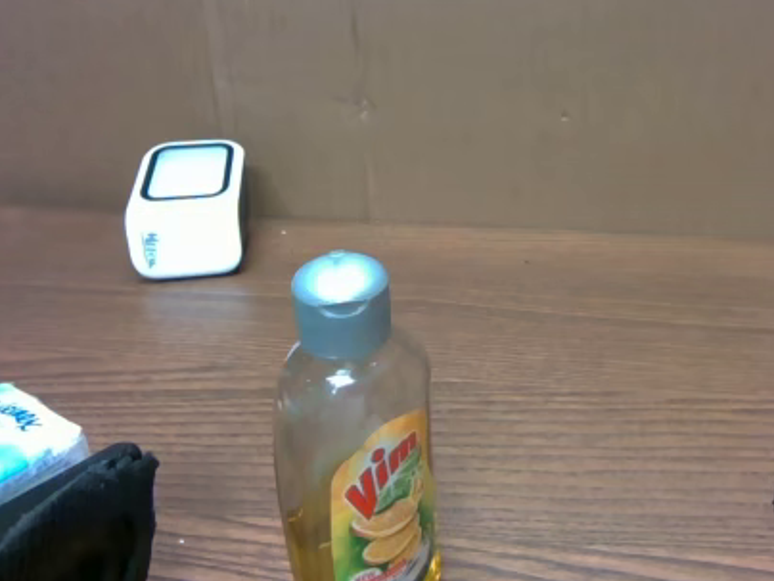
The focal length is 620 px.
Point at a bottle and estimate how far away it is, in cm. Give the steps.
Position in the image: (353, 434)
Edges: (275, 431), (428, 422)
Size in the image = sqrt((428 - 275)^2 + (431 - 422)^2) = 153 px
Real size ≈ 5.3 cm
Depth = focal length * real size / size in the image = 620 * 5.3 / 153 = 21.5 cm
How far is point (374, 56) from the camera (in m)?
0.57
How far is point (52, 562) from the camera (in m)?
0.07
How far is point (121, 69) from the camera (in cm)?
61.0
